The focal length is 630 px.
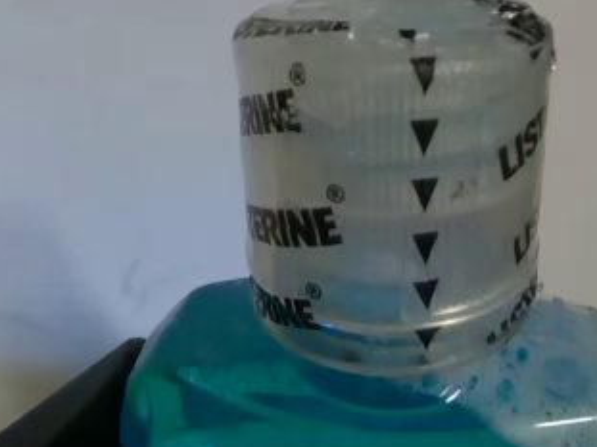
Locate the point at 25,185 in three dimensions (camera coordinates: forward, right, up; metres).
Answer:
(0.176, -0.071, 0.011)

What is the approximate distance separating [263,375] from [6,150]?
123 millimetres

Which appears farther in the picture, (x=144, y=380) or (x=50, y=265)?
(x=50, y=265)

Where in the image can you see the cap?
(392, 175)

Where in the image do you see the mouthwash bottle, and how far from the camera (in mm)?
(392,424), 71 mm

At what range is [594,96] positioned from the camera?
9.57 inches

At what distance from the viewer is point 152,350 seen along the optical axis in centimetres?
8.4

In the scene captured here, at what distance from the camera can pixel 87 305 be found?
0.652 feet

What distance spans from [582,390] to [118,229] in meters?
0.15

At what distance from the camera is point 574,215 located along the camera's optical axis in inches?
10.59

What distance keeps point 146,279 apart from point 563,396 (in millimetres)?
152

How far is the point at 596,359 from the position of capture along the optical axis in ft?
0.24

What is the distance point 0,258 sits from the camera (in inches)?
7.20

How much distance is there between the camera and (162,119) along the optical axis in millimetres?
179

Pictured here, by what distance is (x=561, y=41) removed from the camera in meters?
0.23

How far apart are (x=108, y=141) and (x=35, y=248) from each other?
3.7 centimetres

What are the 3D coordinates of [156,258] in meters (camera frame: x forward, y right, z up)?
(0.199, -0.042, -0.010)

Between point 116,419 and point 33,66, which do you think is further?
point 33,66

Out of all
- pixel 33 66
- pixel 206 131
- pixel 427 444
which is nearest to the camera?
pixel 427 444
